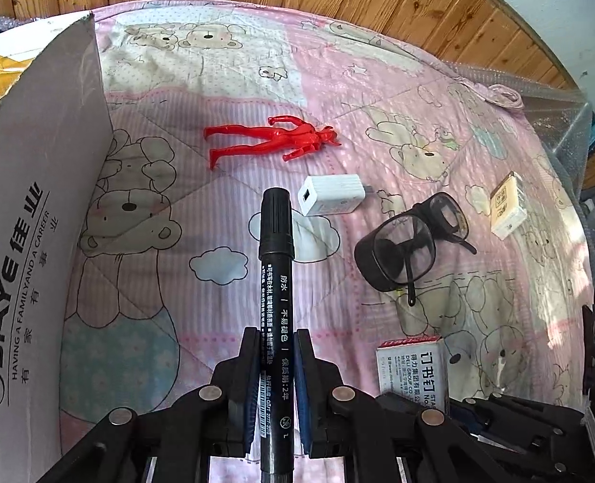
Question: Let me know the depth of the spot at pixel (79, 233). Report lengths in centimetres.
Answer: approx. 16.4 cm

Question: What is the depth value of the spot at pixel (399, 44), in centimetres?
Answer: approx. 43.0 cm

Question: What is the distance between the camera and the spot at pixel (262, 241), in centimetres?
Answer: approx. 13.0 cm

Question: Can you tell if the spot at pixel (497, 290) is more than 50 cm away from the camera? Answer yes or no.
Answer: no

